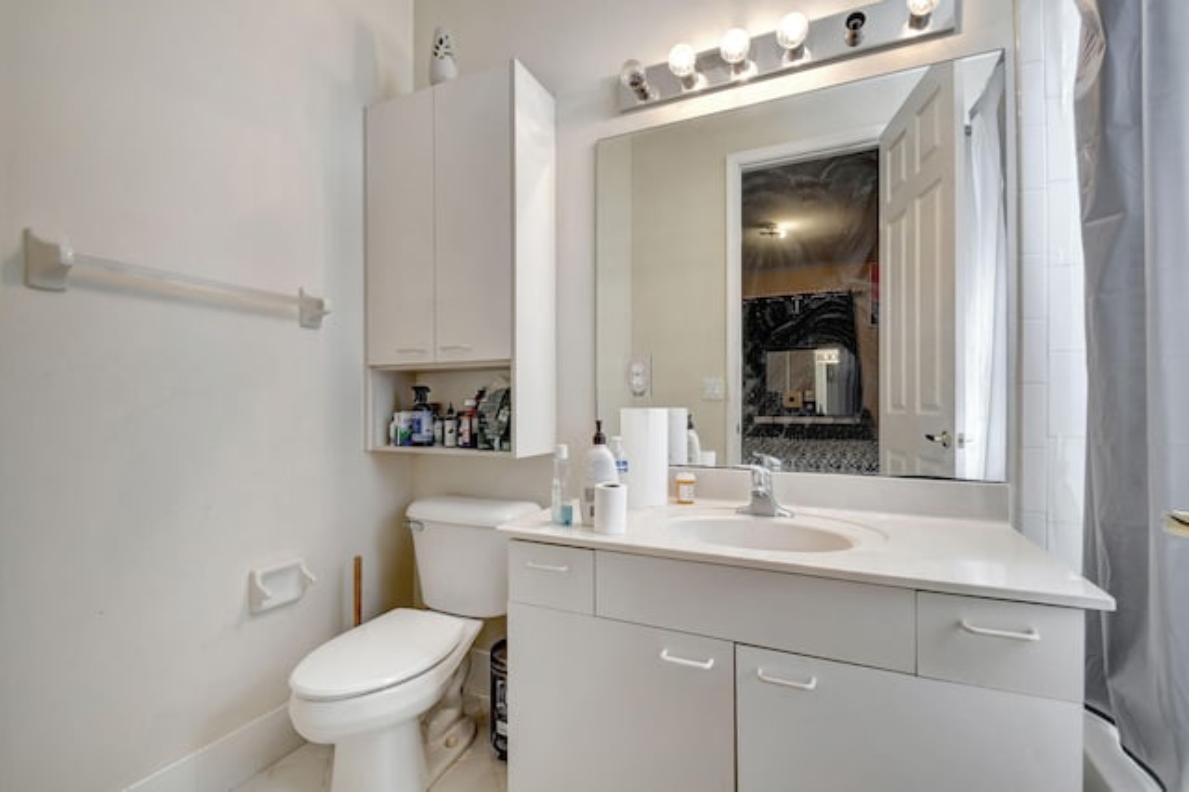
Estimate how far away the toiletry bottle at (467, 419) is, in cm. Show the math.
Edges: (467, 398), (466, 448)
Actual span ≈ 16.4 cm
Apparent span = sqrt((467 - 466)^2 + (448 - 398)^2) = 50 px
Focal length ≈ 540 px
Distance from the camera = focal length * actual span / apparent span = 540 * 16.4 / 50 = 177.1 cm
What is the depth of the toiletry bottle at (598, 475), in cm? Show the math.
Edges: (601, 420), (588, 525)
Actual span ≈ 25.6 cm
Apparent span = sqrt((601 - 588)^2 + (525 - 420)^2) = 106 px
Distance from the camera = focal length * actual span / apparent span = 540 * 25.6 / 106 = 130.4 cm
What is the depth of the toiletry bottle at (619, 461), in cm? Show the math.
Edges: (614, 435), (626, 481)
Actual span ≈ 12.9 cm
Apparent span = sqrt((626 - 614)^2 + (481 - 435)^2) = 48 px
Distance from the camera = focal length * actual span / apparent span = 540 * 12.9 / 48 = 145.1 cm
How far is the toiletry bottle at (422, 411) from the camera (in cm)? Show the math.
Edges: (422, 385), (422, 446)
Actual span ≈ 21.2 cm
Apparent span = 446 - 385 = 61 px
Distance from the camera = focal length * actual span / apparent span = 540 * 21.2 / 61 = 187.7 cm
